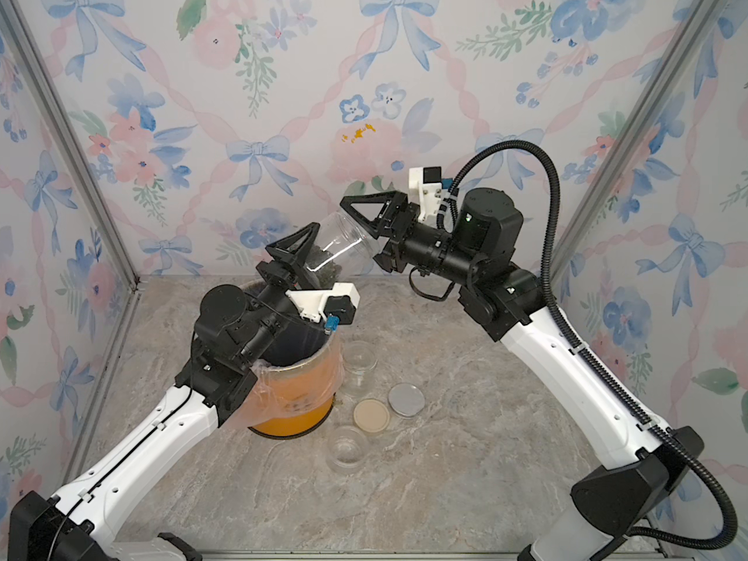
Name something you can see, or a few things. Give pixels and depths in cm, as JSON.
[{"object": "grey metal jar lid", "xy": [404, 399], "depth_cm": 99.2}, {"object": "glass jar with tea leaves", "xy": [361, 363], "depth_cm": 93.0}, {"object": "beige jar lid", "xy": [371, 415], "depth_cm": 95.8}, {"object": "orange trash bin", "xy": [299, 424], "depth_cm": 94.0}]
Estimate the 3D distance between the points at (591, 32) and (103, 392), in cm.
124.8
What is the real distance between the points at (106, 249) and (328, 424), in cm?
73.3
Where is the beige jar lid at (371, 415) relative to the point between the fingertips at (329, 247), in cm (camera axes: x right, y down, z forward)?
10.4, 31.2, 32.2
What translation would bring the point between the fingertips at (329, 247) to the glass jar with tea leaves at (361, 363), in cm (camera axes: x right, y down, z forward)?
7.8, 19.6, 29.3
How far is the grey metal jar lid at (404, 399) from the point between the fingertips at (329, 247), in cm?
49.0
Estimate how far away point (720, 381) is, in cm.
73.4
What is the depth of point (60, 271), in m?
0.943
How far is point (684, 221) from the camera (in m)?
0.814
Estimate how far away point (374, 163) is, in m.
1.006
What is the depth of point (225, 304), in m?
0.506
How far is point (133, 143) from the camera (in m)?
0.958
